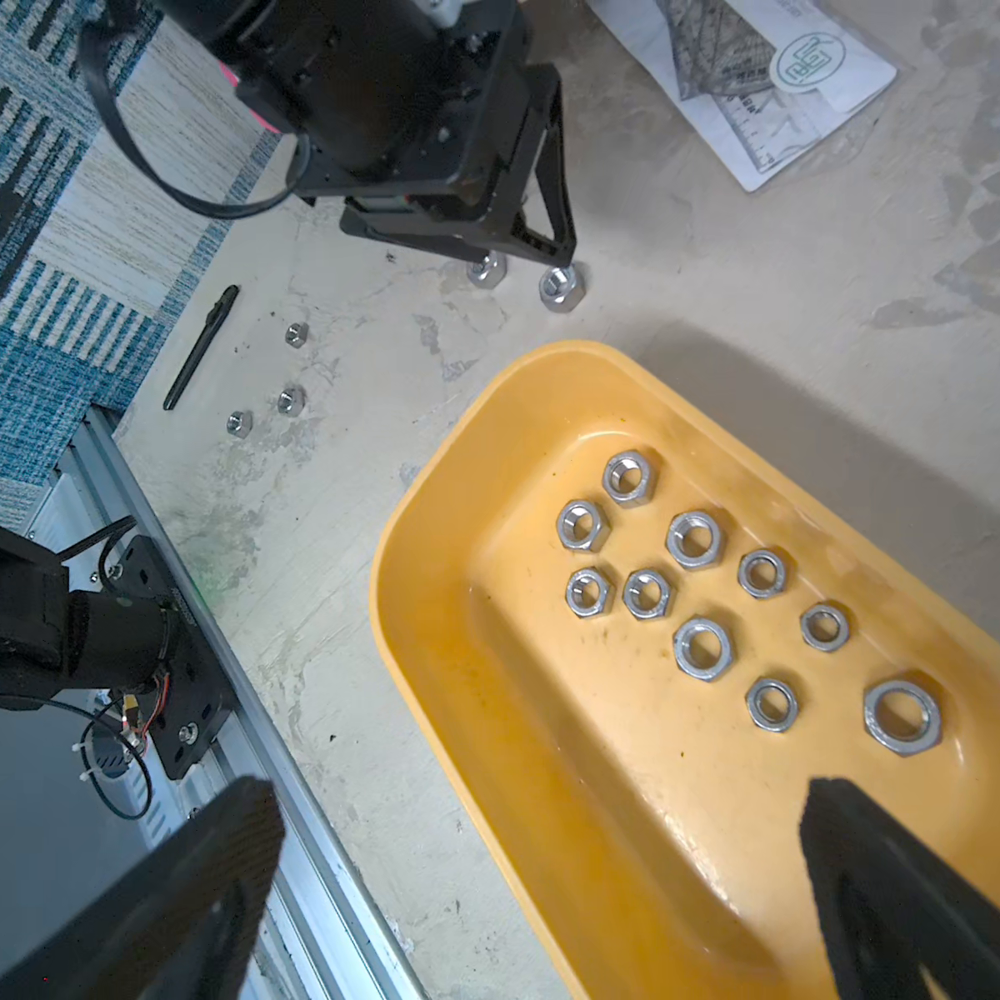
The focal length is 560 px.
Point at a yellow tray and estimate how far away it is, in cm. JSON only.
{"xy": [629, 793], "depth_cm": 25.1}
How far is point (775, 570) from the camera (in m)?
0.242
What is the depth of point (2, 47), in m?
0.452
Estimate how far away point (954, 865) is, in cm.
18.9
